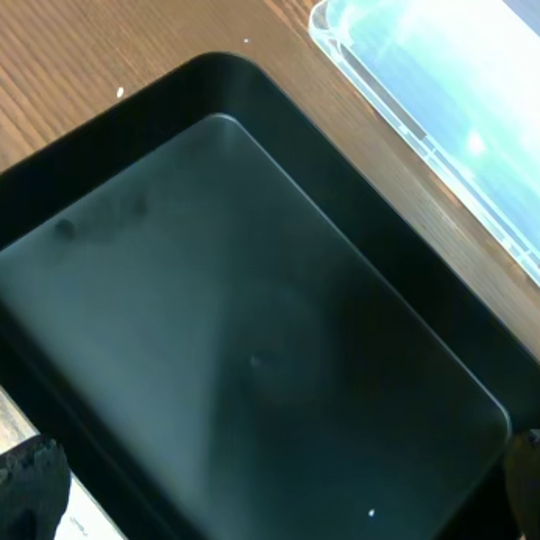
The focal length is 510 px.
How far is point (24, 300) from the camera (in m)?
0.243
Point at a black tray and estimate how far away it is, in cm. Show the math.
Location: (219, 322)
Endpoints: (97, 497), (400, 217)
Size in pixels = √((400 - 97)² + (497 - 217)²) = 413 px
Physical size ≈ 19.1 cm
Depth = focal length × physical size / size in pixels = 510 × 19.1 / 413 = 23.6 cm
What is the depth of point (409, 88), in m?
0.320
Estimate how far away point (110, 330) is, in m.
0.247
